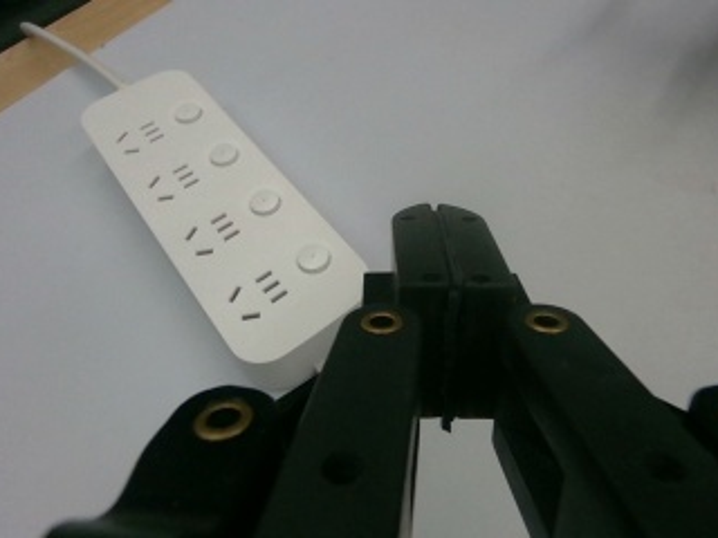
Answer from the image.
what's the real distance pixel column 418, row 28 to the power strip near column 216, row 207
A rough figure will do.
Close to 22 centimeters.
So which is further, pixel column 5, row 59 or pixel column 712, row 332?
pixel column 5, row 59
Which lies at a shorter distance from the camera: the power strip near column 216, row 207 or pixel column 492, row 93?
The power strip near column 216, row 207 is nearer the lens.
What is the Euclidean distance between pixel column 5, row 59 and pixel column 696, row 292? A rough figure will do.
Approximately 52 centimeters.
Estimate depth: pixel column 555, row 75. A rough figure will do.
32 centimeters.
What distance separates pixel column 418, row 28 from the camera? A rough figure will do.
36 centimeters from the camera.
